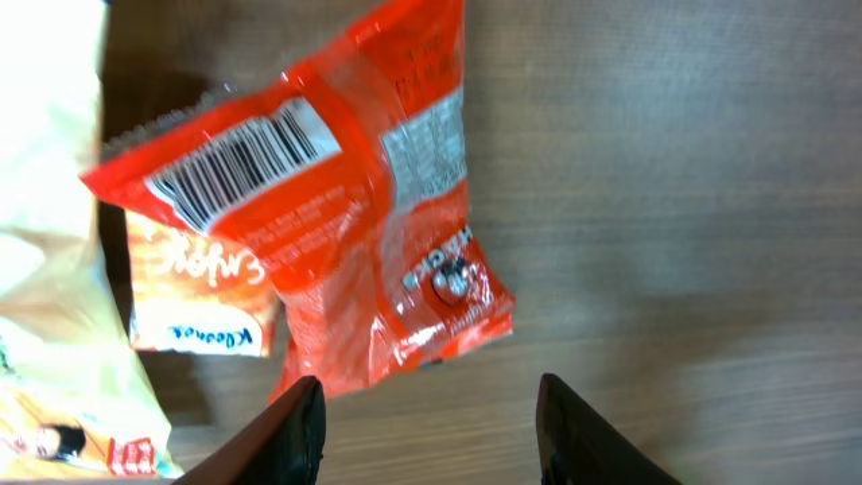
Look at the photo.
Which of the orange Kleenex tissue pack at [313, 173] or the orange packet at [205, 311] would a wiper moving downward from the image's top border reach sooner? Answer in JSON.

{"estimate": "the orange Kleenex tissue pack"}

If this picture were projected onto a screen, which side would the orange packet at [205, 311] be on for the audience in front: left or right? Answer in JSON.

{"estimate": "left"}

